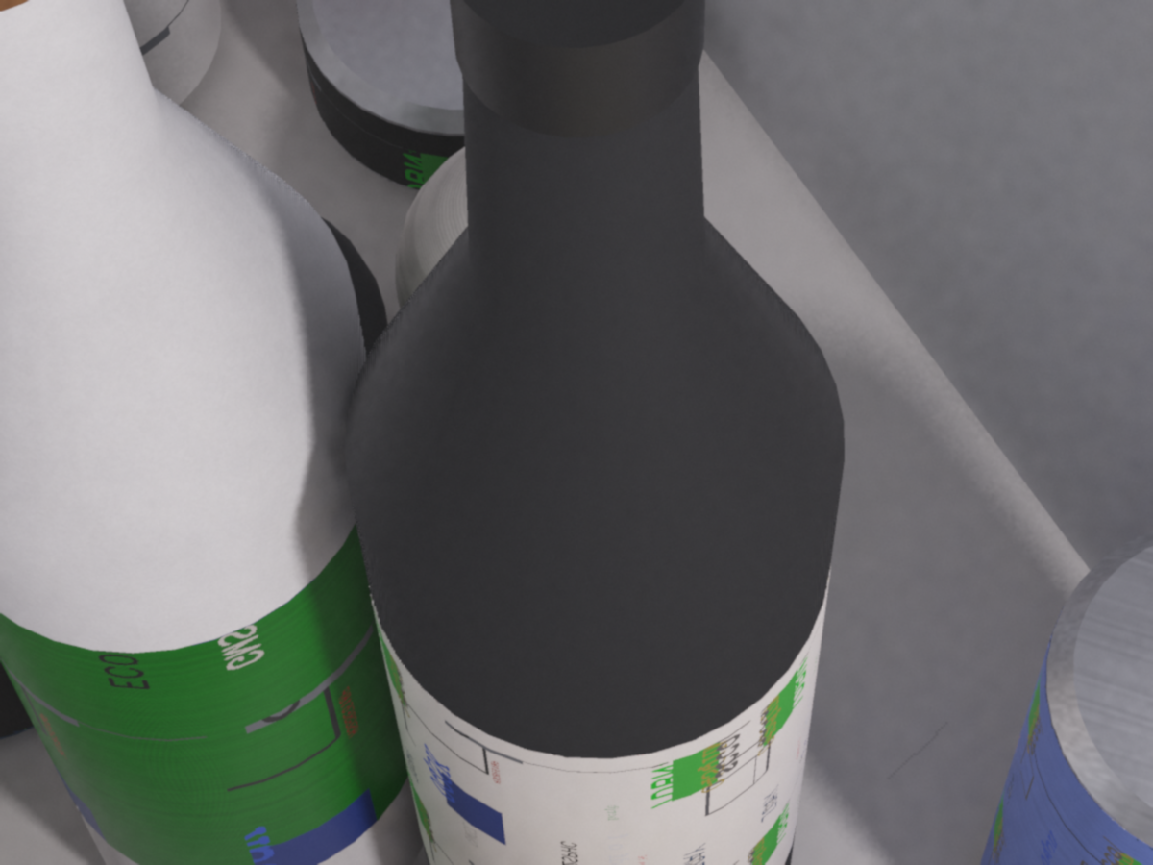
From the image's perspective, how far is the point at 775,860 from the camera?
0.507 meters

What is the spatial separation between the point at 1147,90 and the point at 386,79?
0.213 meters

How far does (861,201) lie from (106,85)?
30.3cm

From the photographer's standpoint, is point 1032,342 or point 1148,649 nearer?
point 1148,649

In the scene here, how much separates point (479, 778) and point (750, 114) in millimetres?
267

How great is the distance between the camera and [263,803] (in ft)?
1.605

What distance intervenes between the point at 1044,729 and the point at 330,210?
259 millimetres

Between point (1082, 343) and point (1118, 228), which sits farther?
point (1082, 343)

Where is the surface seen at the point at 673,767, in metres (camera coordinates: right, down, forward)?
(0.015, 0.053, 0.423)

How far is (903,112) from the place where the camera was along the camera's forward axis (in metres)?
0.573

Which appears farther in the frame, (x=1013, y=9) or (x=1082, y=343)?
(x=1082, y=343)

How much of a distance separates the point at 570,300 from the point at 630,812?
0.125 meters

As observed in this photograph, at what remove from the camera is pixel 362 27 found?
2.072 ft

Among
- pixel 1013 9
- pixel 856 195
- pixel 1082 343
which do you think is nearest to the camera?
pixel 1013 9

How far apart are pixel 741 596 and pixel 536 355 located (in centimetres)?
5.5

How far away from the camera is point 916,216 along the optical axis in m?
0.593

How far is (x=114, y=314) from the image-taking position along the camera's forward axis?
371 mm

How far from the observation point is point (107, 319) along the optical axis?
14.59 inches

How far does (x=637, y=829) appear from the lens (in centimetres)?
44.4

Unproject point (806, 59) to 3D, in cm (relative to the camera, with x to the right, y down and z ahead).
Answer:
(5.3, -8.6, 61.0)

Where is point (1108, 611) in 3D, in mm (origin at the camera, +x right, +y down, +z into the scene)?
(92, 31, 456)

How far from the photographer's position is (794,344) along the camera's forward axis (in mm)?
388

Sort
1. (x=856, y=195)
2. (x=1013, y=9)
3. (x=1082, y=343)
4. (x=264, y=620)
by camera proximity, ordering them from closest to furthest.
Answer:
(x=264, y=620)
(x=1013, y=9)
(x=1082, y=343)
(x=856, y=195)
